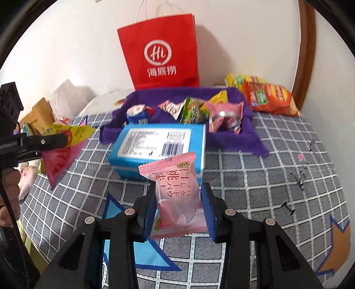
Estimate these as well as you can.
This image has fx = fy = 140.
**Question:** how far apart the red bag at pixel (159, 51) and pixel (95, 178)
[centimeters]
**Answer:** about 37.9 centimeters

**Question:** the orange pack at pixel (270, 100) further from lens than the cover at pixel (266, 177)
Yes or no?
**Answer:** yes

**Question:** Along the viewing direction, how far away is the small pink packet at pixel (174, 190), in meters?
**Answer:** about 0.102 meters

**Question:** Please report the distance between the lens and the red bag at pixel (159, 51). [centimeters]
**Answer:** about 32.1 centimeters

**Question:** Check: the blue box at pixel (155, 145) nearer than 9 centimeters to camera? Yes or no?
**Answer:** no

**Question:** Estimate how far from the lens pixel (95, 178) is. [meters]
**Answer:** about 0.247 meters

